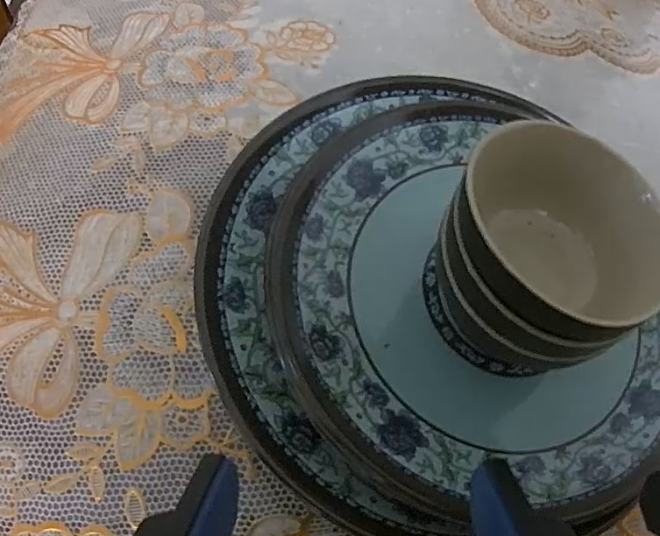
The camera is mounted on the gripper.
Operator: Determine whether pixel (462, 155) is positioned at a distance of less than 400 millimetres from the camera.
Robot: yes
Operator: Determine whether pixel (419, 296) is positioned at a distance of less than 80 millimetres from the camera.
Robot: no
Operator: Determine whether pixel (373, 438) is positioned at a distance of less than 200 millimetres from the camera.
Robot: yes
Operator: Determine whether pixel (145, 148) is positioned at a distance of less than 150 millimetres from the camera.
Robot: no
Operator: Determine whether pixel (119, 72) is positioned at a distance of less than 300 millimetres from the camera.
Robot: yes
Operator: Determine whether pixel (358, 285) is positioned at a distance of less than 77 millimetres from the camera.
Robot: no
